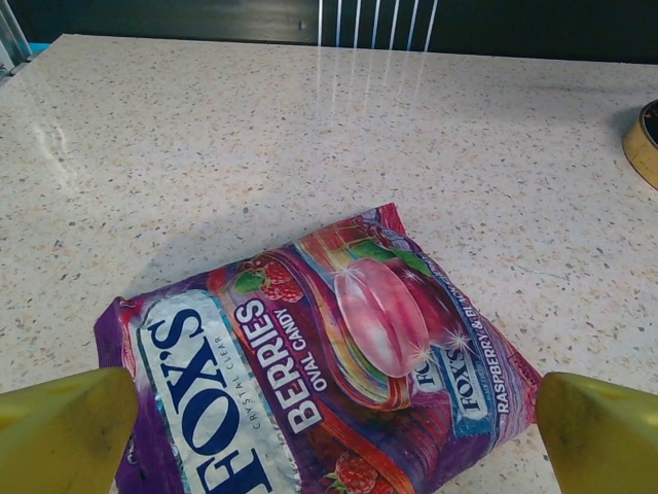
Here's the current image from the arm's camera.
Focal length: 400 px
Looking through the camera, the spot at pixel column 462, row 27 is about 0.40 m away.
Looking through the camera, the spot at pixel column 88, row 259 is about 0.21 m away.
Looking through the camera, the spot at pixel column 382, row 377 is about 0.15 m away.
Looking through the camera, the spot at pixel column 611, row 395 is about 0.08 m away.
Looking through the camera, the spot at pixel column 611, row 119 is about 0.34 m away.
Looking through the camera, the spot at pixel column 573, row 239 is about 0.24 m away.
